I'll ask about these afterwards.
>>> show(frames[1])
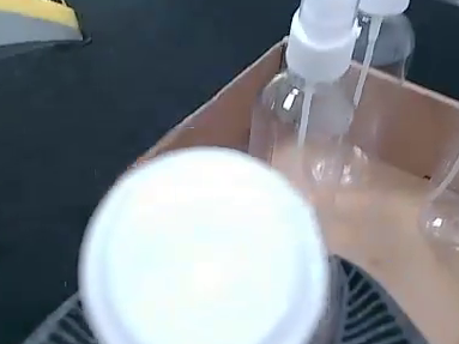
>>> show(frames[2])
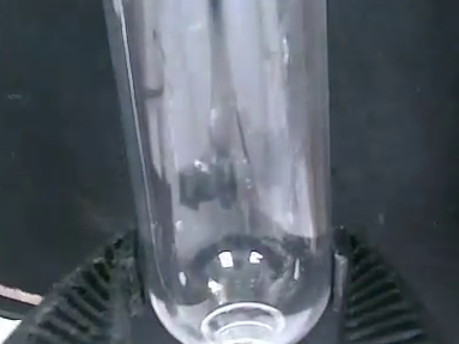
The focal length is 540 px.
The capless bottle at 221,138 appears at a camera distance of 11.0 cm.
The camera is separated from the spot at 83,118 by 17.5 cm.
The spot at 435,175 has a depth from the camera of 17.7 cm.
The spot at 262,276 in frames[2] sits 11.7 cm from the camera.
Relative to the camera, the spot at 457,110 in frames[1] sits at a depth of 27.1 cm.
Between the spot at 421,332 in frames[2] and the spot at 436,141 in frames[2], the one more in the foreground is the spot at 421,332 in frames[2].
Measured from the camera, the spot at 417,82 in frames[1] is 35.5 cm away.
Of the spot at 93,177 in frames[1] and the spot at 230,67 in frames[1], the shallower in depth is the spot at 93,177 in frames[1].
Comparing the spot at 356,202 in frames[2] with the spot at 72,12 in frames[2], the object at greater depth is the spot at 356,202 in frames[2].
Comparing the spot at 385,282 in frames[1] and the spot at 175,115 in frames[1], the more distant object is the spot at 175,115 in frames[1].
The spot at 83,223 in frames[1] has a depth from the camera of 26.9 cm.
